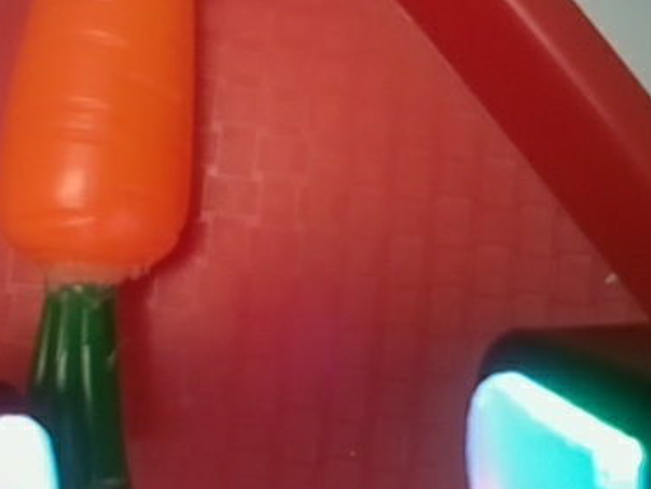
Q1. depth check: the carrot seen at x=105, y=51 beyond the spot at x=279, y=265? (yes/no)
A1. No

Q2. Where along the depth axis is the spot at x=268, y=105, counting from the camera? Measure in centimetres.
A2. It's 11.3 centimetres away.

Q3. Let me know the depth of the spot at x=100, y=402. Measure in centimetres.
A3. Somewhere near 8.8 centimetres.

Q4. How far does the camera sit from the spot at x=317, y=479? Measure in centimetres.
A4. It's about 11.3 centimetres away.

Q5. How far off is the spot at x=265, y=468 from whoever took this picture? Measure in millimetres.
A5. About 111 millimetres from the camera.

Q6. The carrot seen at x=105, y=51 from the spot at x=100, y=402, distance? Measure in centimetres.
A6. The distance is about 5.7 centimetres.

